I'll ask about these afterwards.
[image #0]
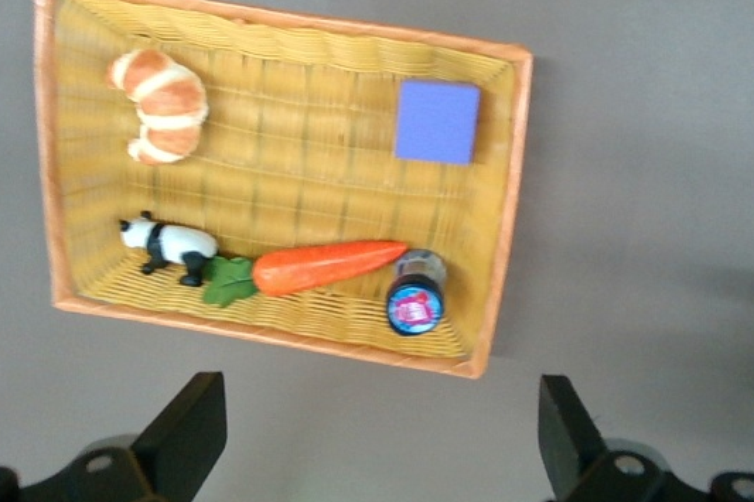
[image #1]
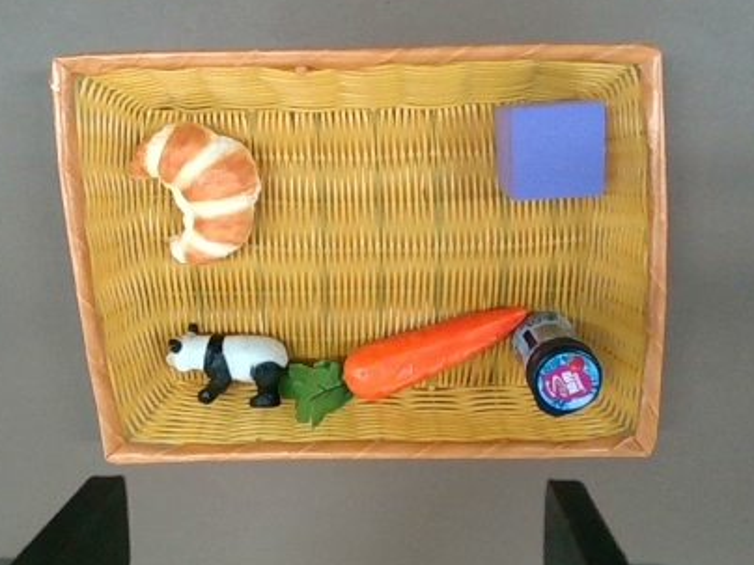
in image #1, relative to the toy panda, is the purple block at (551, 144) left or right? right
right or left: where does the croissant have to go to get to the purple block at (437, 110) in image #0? right
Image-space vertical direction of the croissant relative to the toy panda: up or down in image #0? up
